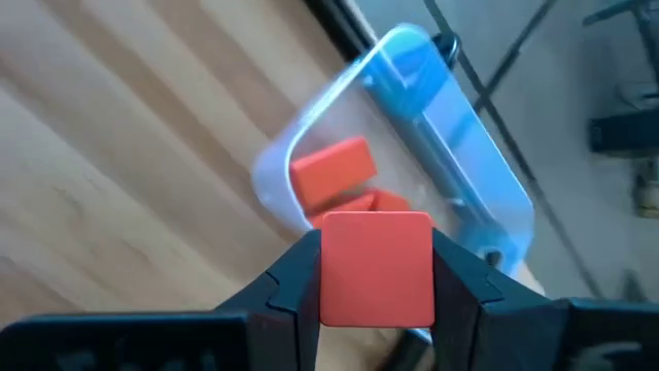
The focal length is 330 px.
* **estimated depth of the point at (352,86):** 280 mm
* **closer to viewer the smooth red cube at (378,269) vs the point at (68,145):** the smooth red cube at (378,269)
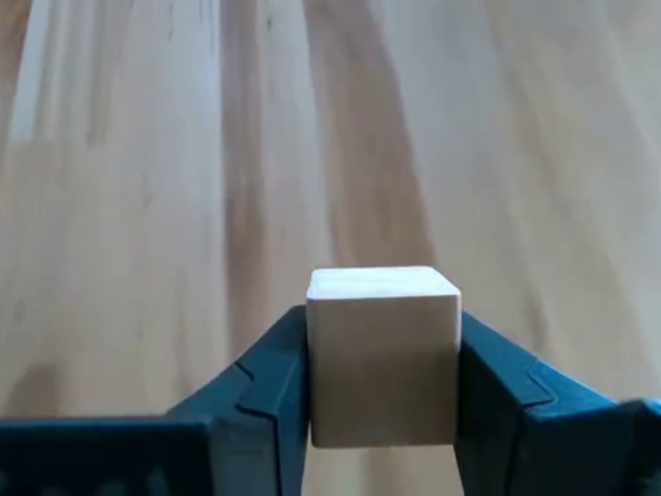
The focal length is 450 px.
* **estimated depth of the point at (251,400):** 63 mm
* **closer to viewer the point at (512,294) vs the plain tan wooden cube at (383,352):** the plain tan wooden cube at (383,352)
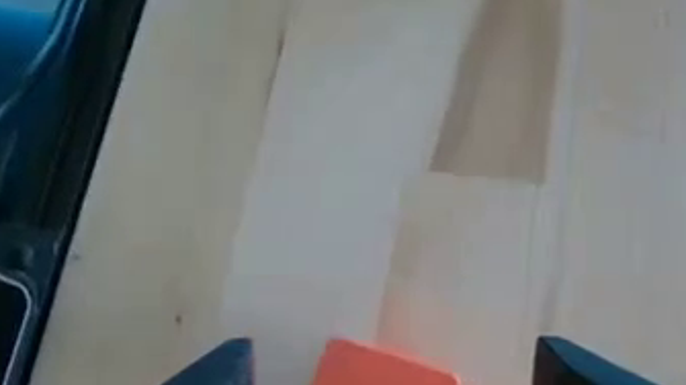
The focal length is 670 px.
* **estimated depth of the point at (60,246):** 192 mm
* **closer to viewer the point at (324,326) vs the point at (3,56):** the point at (324,326)
